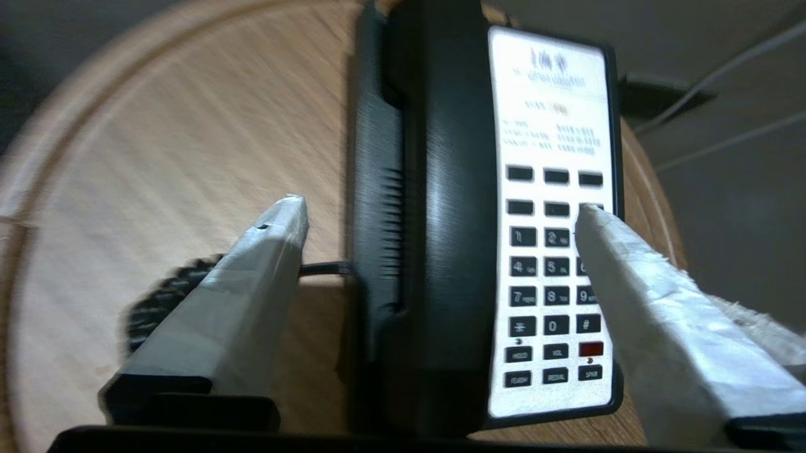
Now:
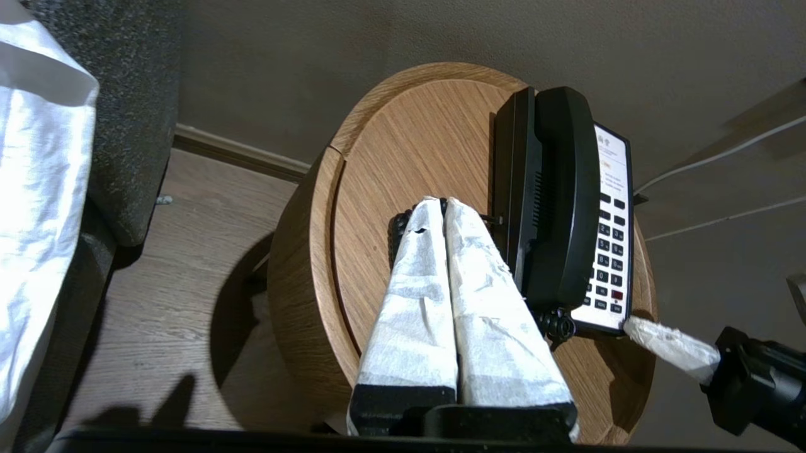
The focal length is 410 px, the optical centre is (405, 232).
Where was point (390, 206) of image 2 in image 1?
[130, 285]
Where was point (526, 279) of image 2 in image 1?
[379, 382]
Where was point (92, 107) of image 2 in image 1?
out of view
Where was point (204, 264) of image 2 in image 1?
hidden
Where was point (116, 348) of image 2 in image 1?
hidden
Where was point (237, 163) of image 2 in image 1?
hidden
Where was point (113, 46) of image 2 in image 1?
out of view
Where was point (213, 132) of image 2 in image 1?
hidden
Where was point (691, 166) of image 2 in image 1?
[774, 36]
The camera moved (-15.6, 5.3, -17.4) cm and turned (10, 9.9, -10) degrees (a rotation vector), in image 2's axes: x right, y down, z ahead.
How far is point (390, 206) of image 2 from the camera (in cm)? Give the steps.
Same point in image 1: (130, 285)
Lens distortion: small
Corrected for the turn = (130, 285) rotated by (-10, -9.9, 10) degrees = (-12, 308)
Disparity in x = -12 - 390 = -402 px
Pixels from centre = -12 - 405 = -417 px
Depth = (focal length * move right - pixels from centre * move ahead) / disparity = (410 * (-15.6) - (-417) * (-17.4)) / (-402) = (-6396 - 7255.8) / (-402) = -13651.8 / (-402) = 34.0 cm
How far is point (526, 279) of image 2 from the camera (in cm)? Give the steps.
Same point in image 1: (379, 382)
Lens distortion: small
Corrected for the turn = (379, 382) rotated by (-10, -9.9, 10) degrees = (265, 462)
Disparity in x = 265 - 526 = -261 px
Pixels from centre = 265 - 405 = -140 px
Depth = (focal length * move right - pixels from centre * move ahead) / disparity = (410 * (-15.6) - (-140) * (-17.4)) / (-261) = (-6396 - 2436) / (-261) = -8832 / (-261) = 33.8 cm
